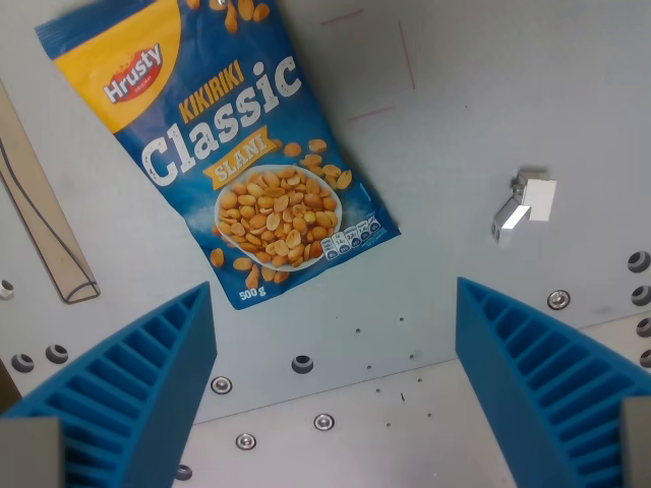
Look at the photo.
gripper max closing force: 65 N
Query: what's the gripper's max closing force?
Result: 65 N
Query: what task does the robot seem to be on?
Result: Probably picking up objects off the table
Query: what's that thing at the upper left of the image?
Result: It's a bag of Kikiriki Classic salted peanuts.
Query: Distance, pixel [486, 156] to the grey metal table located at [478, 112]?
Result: about 32 mm
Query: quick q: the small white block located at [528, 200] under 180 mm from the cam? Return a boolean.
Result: false
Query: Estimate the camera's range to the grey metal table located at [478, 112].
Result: about 431 mm
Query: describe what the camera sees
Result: A blue and yellow snack bag and a small white and silver object lie on a grey-white surface with holes in it, with blue ribbed gripper fingers in the lower corners.
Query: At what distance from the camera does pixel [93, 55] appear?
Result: about 380 mm
